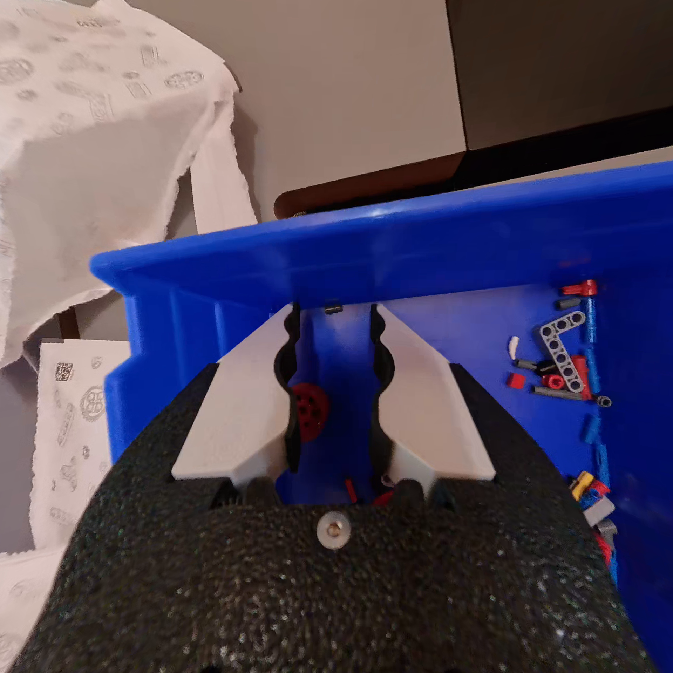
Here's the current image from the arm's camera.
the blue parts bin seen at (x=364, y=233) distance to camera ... 7.2 cm.
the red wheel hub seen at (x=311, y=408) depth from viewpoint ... 16.6 cm.
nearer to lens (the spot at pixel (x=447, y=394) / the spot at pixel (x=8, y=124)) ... The spot at pixel (x=447, y=394).
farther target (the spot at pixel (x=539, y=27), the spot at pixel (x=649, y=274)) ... The spot at pixel (x=539, y=27).
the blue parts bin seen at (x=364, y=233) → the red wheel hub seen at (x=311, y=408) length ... 11.9 cm.
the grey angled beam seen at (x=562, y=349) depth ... 14.9 cm.
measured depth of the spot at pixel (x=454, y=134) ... 16.2 cm.
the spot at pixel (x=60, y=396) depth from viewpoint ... 16.9 cm.
